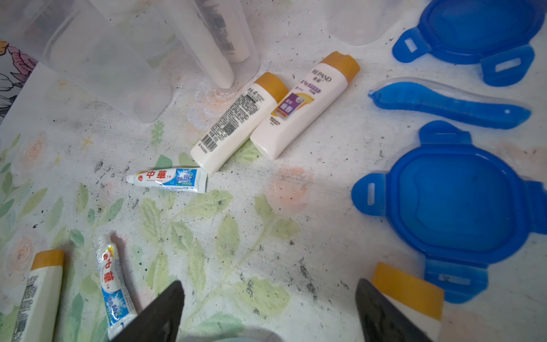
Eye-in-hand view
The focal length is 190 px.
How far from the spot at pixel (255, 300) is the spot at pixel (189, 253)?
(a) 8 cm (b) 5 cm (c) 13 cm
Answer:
(a) 8 cm
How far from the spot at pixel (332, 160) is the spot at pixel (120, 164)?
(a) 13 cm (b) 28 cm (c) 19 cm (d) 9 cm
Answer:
(b) 28 cm
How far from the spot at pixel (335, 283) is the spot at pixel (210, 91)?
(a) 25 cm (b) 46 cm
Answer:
(a) 25 cm
